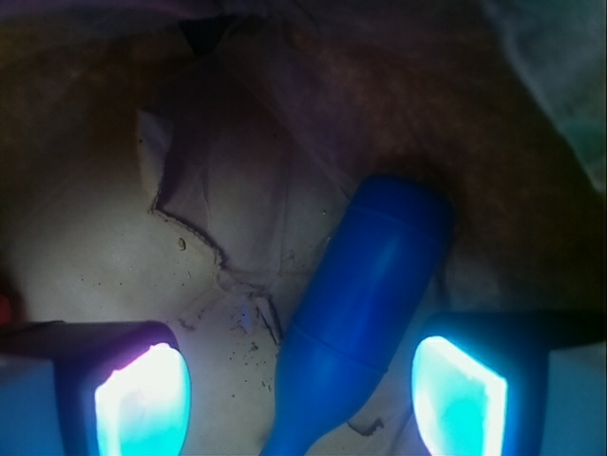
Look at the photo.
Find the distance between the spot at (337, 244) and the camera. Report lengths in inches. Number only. 3.9
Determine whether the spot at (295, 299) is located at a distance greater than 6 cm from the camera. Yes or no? yes
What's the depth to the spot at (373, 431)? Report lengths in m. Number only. 0.118
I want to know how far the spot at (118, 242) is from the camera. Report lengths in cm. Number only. 10.4
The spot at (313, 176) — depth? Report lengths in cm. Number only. 10.8
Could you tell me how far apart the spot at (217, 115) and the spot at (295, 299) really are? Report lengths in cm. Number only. 6.8
